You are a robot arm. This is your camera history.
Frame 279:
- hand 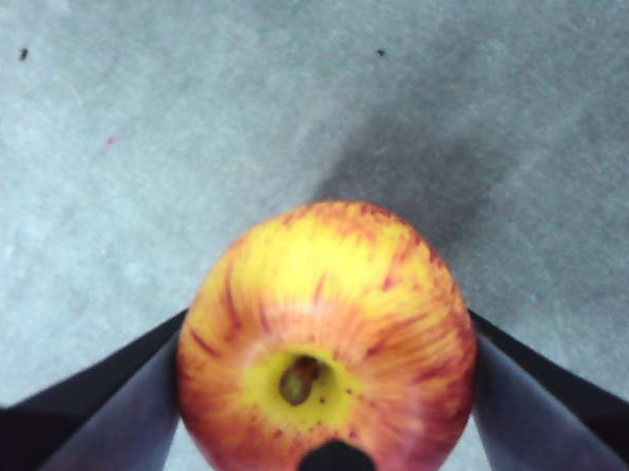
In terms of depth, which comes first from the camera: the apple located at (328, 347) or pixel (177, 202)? the apple located at (328, 347)
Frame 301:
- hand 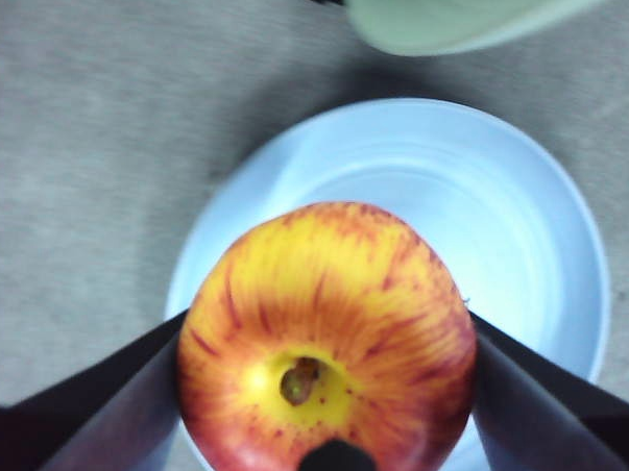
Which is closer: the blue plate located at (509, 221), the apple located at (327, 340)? the apple
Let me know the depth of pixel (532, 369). 9.5 cm
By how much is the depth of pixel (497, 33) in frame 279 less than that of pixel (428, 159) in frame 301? 8.1 cm
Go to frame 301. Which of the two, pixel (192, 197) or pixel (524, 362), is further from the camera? pixel (192, 197)
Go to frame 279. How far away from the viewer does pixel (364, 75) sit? 14.6 cm
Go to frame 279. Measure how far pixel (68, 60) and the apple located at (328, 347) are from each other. 14.1 cm
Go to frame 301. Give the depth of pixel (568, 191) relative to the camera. 21.4 cm
